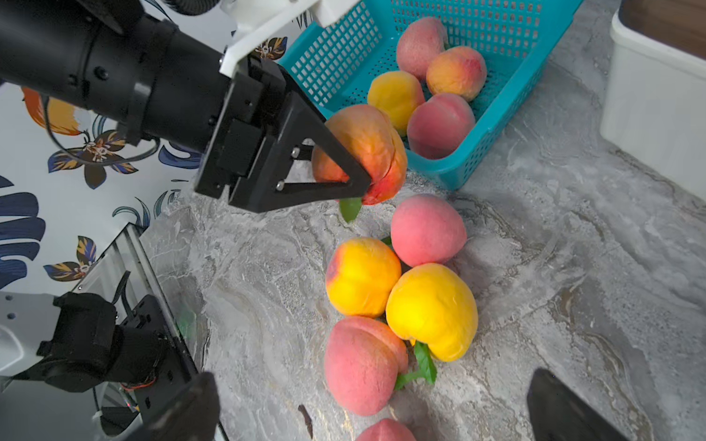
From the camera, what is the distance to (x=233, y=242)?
51.8 cm

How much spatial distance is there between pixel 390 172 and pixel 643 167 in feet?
0.90

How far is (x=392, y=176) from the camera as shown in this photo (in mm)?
227

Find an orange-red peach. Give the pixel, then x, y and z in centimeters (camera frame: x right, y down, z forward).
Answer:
(379, 149), at (1.8, -4.4, 20.4)

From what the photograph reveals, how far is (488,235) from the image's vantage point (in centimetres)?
33.7

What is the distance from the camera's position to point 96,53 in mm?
157

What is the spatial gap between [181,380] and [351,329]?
0.908 feet

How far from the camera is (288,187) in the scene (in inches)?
7.58

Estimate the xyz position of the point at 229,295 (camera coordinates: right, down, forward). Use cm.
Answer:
(-17.6, 10.0, 47.3)

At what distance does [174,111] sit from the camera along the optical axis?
175mm

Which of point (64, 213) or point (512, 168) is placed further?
point (64, 213)

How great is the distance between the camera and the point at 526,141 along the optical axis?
360 millimetres

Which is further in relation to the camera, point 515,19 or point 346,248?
point 515,19

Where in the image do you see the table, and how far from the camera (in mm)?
[598,251], 283 mm

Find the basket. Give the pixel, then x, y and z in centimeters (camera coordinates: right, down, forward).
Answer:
(501,7), at (18.7, -25.0, 37.4)

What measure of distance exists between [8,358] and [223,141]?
350mm

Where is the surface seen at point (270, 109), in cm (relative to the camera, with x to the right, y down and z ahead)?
(-4.5, -5.8, 17.7)

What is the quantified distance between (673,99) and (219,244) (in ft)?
1.85

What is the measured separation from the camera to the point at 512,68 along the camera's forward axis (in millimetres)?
406

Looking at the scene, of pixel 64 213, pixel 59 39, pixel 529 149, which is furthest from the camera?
pixel 64 213
